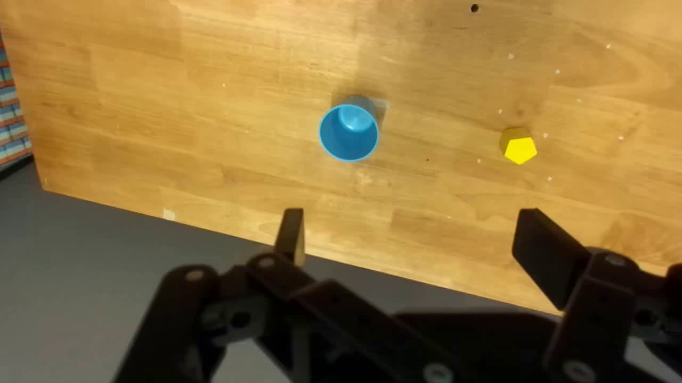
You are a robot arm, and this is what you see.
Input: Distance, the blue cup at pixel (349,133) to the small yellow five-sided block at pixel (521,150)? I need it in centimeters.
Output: 24.6 cm
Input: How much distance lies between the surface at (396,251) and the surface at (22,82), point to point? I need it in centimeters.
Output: 72.1 cm
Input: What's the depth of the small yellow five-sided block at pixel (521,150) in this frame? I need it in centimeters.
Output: 54.2 cm
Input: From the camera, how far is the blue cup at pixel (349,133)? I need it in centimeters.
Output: 59.7 cm
